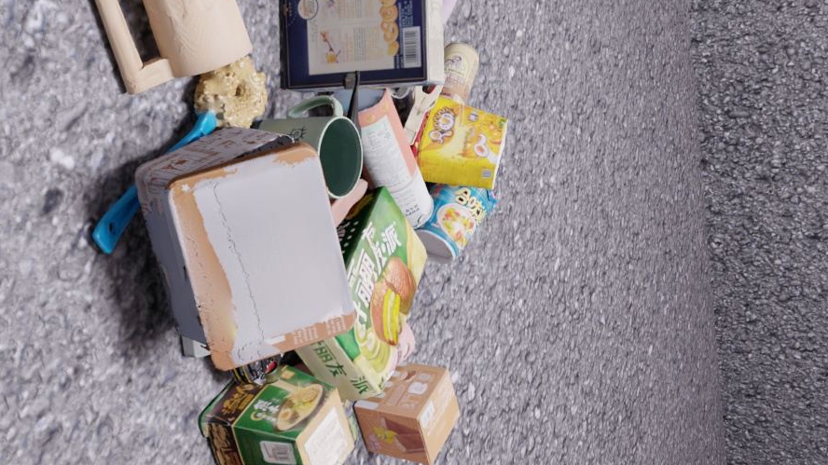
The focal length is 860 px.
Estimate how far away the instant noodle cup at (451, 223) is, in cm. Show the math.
Edges: (468, 187), (438, 262)
Actual size parallel to the image plane ≈ 11.3 cm
Size in pixels = √((468 - 438)² + (262 - 187)²) = 81 px
Depth = focal length · actual size / size in pixels = 860 · 11.3 / 81 = 120.0 cm
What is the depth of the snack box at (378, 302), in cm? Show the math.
Edges: (388, 190), (323, 381)
Actual size parallel to the image plane ≈ 22.8 cm
Size in pixels = √((388 - 323)² + (381 - 190)²) = 202 px
Depth = focal length · actual size / size in pixels = 860 · 22.8 / 202 = 97.1 cm
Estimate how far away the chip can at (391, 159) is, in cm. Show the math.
Edges: (360, 89), (416, 228)
Actual size parallel to the image plane ≈ 18.4 cm
Size in pixels = √((416 - 360)² + (228 - 89)²) = 150 px
Depth = focal length · actual size / size in pixels = 860 · 18.4 / 150 = 105.5 cm
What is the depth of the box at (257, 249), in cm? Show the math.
Edges: (214, 132), (281, 354)
Actual size parallel to the image plane ≈ 20.3 cm
Size in pixels = √((281 - 214)² + (354 - 132)²) = 232 px
Depth = focal length · actual size / size in pixels = 860 · 20.3 / 232 = 75.2 cm
